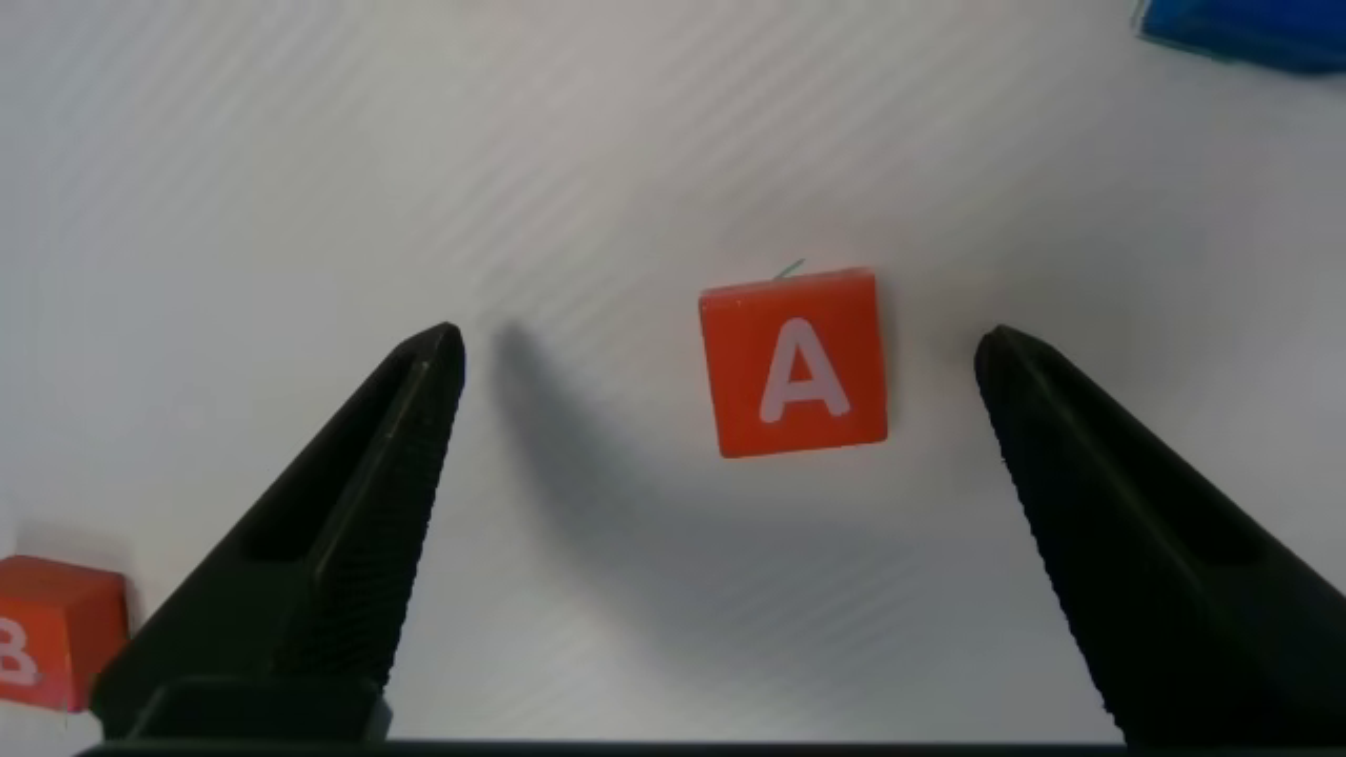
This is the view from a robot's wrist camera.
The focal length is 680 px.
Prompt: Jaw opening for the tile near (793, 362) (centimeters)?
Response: 3.0 centimeters.

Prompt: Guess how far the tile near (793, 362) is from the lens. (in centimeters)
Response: 11.7 centimeters.

